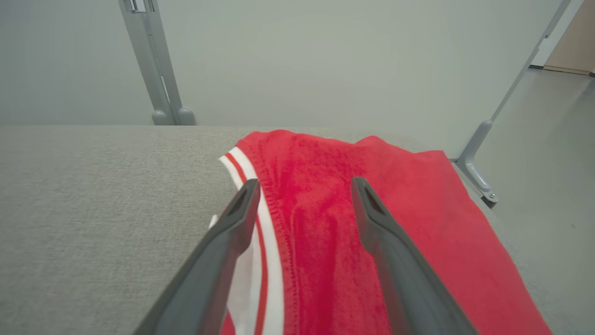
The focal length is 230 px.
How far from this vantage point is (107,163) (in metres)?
0.245

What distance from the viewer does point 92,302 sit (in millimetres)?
145

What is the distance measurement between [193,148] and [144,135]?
0.243 ft

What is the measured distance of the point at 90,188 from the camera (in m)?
0.215

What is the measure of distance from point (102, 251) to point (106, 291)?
0.035m

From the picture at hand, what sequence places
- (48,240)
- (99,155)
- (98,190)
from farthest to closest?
(99,155), (98,190), (48,240)

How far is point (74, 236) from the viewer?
0.176 metres

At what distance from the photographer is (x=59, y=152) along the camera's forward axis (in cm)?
25.2

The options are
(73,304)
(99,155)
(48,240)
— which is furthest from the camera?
(99,155)

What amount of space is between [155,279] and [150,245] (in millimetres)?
30

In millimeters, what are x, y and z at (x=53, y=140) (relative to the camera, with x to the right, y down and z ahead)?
(-304, -35, 272)

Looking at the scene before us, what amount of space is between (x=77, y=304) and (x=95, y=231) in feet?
0.190

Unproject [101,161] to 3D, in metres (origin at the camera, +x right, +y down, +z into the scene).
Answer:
(-0.217, -0.008, 0.248)

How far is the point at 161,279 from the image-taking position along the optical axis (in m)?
0.162

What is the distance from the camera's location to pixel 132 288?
15.5cm

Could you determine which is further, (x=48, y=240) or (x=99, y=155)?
(x=99, y=155)

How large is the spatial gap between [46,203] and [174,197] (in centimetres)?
11.0

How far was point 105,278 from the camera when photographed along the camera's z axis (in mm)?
156

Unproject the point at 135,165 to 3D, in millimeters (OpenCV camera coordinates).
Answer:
(-178, -2, 249)

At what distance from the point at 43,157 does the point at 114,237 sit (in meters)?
0.165

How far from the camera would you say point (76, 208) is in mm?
195

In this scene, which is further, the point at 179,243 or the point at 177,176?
the point at 177,176
